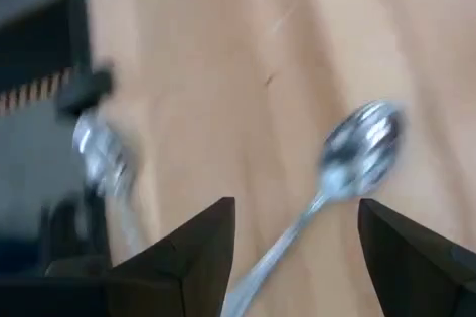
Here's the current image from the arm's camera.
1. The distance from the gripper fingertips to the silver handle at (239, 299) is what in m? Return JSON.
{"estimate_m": 0.113}
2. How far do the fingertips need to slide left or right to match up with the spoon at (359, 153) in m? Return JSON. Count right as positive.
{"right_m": 0.039}
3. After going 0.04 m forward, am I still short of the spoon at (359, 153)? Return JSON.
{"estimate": true}
